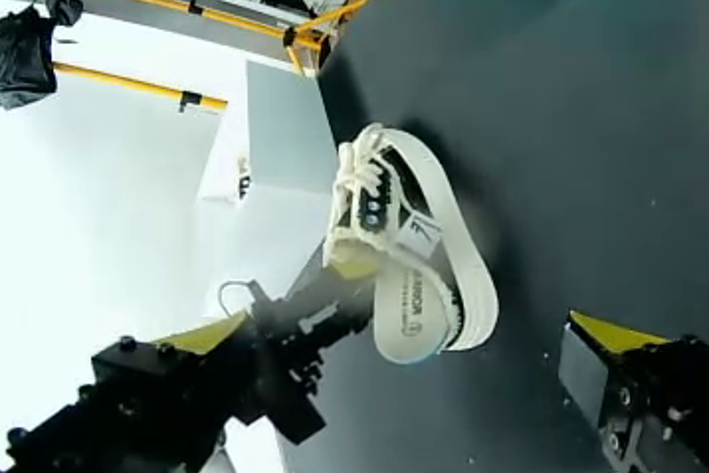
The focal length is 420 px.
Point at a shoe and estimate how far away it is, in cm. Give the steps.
Location: (397, 224)
Edge pixels: (340, 272), (461, 219)
Size in pixels = √((461 - 340)² + (272 - 219)²) = 132 px
True size ≈ 11.0 cm
Depth = focal length × true size / size in pixels = 420 × 11.0 / 132 = 35.0 cm
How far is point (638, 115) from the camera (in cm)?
25.8
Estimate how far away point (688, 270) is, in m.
0.213
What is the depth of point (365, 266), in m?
0.344
